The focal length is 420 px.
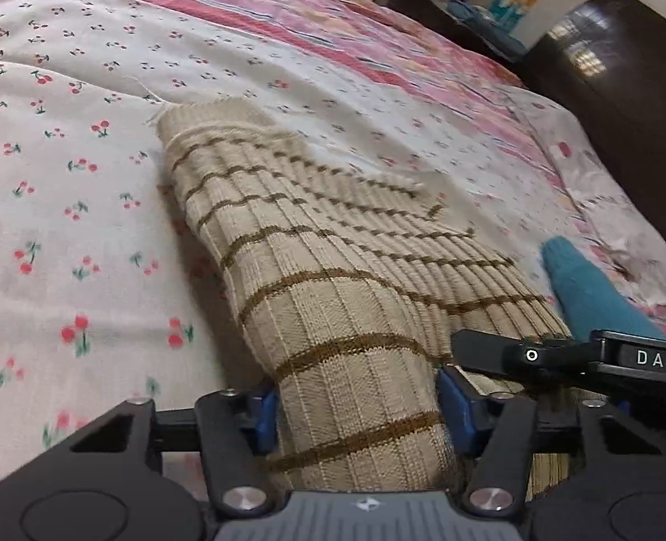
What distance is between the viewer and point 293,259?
0.14 metres

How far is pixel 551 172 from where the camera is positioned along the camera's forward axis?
0.78m

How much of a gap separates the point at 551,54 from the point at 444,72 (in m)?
0.81

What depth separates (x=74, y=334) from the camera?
0.14 metres

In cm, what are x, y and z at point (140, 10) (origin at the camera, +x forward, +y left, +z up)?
(32.4, 19.6, 25.6)

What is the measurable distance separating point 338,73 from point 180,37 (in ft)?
0.64

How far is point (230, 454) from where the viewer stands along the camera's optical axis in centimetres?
7.4

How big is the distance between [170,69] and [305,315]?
265 mm

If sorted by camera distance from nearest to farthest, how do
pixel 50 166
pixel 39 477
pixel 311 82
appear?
pixel 39 477 < pixel 50 166 < pixel 311 82

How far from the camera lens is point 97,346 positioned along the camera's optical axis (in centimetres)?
14.1

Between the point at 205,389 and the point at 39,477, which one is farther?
the point at 205,389

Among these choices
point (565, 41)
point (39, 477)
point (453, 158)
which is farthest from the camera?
point (565, 41)

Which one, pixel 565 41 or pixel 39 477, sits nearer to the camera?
pixel 39 477

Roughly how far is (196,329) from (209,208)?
51 millimetres

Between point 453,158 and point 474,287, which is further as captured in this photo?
point 453,158

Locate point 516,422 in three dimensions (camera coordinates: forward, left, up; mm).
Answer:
(82, -40, -34)

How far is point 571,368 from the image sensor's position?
143mm

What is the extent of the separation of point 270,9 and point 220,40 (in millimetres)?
167

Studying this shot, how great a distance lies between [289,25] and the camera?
1.564ft

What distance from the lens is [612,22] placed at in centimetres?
100.9

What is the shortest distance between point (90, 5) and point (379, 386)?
0.40 m

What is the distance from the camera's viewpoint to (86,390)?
128 mm

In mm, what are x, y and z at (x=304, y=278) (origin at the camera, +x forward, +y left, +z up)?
(138, 9, -3)
